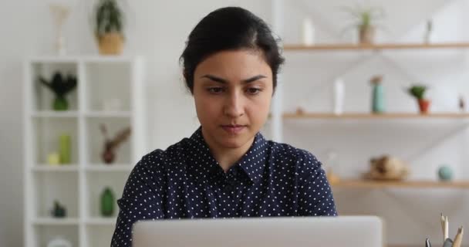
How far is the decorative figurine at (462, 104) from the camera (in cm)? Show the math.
Endpoints: (461, 95), (462, 112)
Physical size ≈ 9.9 cm
Size in the image = √((462 − 461)² + (112 − 95)²) = 17 px
Focal length ≈ 690 px
Depth = focal length × physical size ÷ size in the image = 690 × 9.9 ÷ 17 = 401.8 cm
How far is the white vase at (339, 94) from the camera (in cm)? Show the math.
Endpoints: (339, 78), (339, 114)
Physical size ≈ 21.7 cm
Size in the image = 114 − 78 = 36 px
Depth = focal length × physical size ÷ size in the image = 690 × 21.7 ÷ 36 = 415.9 cm
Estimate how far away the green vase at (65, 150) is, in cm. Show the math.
Endpoints: (65, 133), (65, 163)
Physical size ≈ 18.7 cm
Size in the image = 163 − 133 = 30 px
Depth = focal length × physical size ÷ size in the image = 690 × 18.7 ÷ 30 = 430.1 cm
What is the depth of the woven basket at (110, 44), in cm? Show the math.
Endpoints: (97, 43), (124, 43)
Physical size ≈ 16.2 cm
Size in the image = 124 − 97 = 27 px
Depth = focal length × physical size ÷ size in the image = 690 × 16.2 ÷ 27 = 414.0 cm
